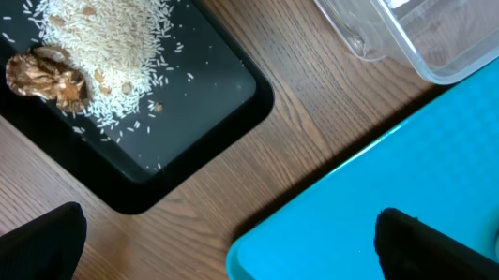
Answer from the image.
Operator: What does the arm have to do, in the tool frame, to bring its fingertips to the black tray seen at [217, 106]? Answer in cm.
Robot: left: 1.5 centimeters, then down: 5.2 centimeters, then forward: 19.7 centimeters
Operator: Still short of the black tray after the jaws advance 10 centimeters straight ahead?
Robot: yes
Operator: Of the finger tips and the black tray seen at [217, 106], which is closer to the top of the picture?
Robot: the black tray seen at [217, 106]
